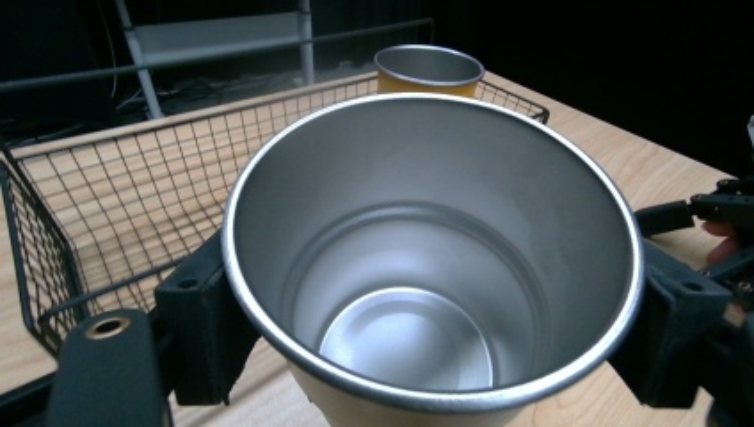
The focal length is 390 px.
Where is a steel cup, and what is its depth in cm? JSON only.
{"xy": [431, 267], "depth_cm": 12.2}
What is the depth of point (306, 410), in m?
0.21
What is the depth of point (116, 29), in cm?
160.6
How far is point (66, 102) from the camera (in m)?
1.39
